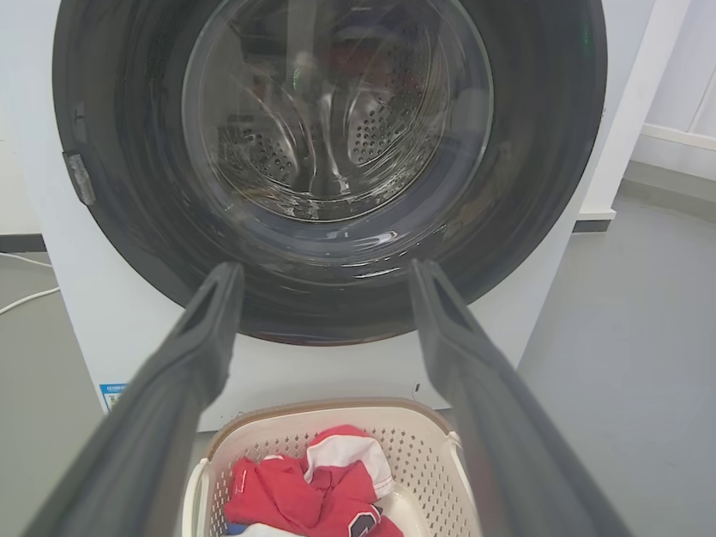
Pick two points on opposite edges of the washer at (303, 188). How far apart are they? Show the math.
Actual size ~ 54.0 cm
Endpoints: (29, 188), (578, 188)
Size in pixels = 578 - 29 = 549 px
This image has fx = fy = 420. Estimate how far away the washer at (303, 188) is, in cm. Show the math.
Depth = focal length * actual size / size in pixels = 420 * 54.0 / 549 = 41.3 cm
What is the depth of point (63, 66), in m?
0.322
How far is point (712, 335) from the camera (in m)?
0.905
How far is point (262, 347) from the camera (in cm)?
53.9
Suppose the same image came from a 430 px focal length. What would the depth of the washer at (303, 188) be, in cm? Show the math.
Depth = focal length * actual size / size in pixels = 430 * 54.0 / 549 = 42.3 cm
